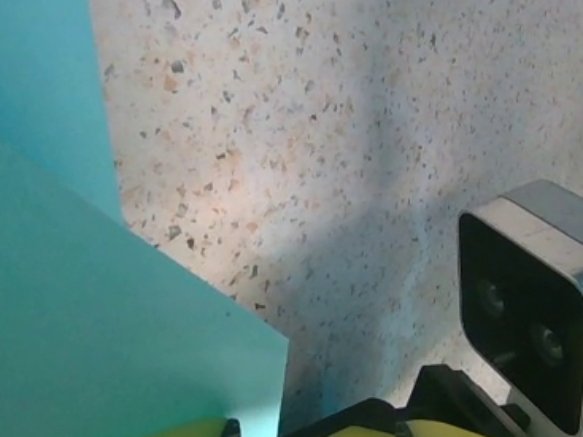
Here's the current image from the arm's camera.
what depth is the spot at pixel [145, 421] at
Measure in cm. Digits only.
8.9

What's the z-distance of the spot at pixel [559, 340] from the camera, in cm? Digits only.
12.3

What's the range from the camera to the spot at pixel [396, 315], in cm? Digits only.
22.2

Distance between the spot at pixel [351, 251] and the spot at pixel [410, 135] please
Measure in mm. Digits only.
44

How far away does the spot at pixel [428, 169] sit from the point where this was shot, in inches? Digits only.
8.5

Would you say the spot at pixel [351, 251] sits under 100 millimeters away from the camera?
No.

